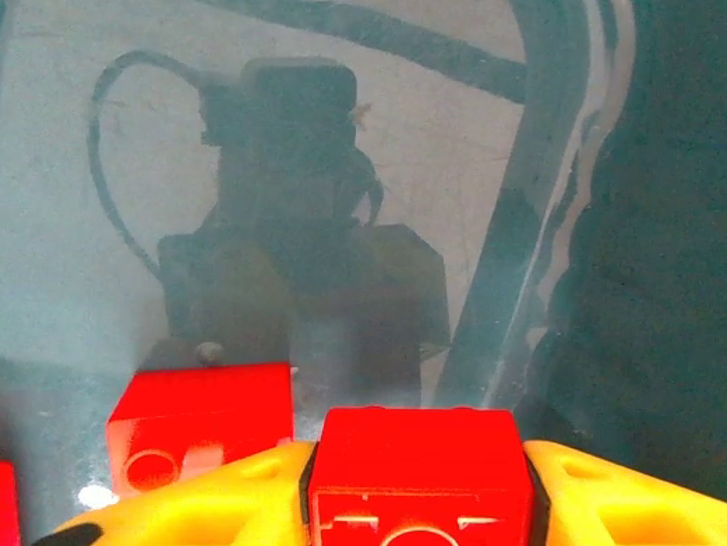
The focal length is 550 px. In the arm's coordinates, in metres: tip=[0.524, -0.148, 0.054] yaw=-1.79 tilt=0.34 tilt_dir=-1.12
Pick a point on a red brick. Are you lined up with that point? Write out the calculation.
Red brick: pixel (422, 507)
Spot straight below the gripper: (418, 468)
Gap right in the picture ≈ -0.004 m
Gap up in the picture ≈ 0.006 m, after correcting for the viewing angle (in raw pixels, the point is below the landing spot)
Picture right, in the arm's axes = (cos(yaw), sin(yaw)) = (cos(-1.79), sin(-1.79)) = (-0.217, -0.976)
Picture up, in the arm's axes = (-sin(yaw), cos(yaw)) = (0.976, -0.217)
Move = gap right × picture right + gap up × picture up = -0.004 × (-0.217, -0.976) + 0.006 × (0.976, -0.217) = (0.007, 0.003) m
Target = tip + move = (0.524, -0.148) + (0.007, 0.003) = (0.531, -0.145) m
Length of the move = √(0.007² + 0.003²) = 0.008 m
Lined up (within 0.02 m)? 0.008 < 0.02, so yes
